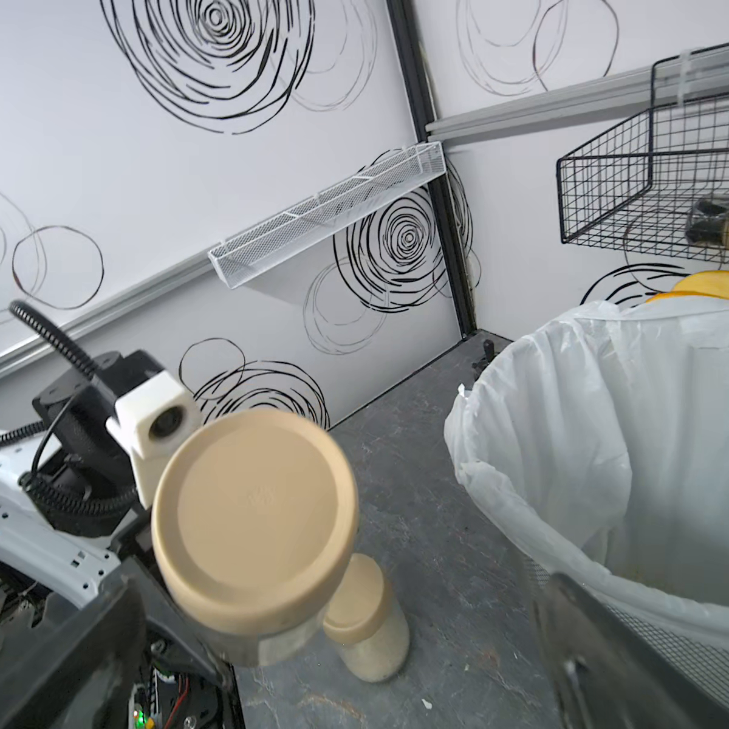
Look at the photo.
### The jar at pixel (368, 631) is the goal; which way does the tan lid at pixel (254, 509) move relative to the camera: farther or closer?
farther

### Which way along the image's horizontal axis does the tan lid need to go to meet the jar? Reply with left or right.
right

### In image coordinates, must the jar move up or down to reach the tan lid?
up

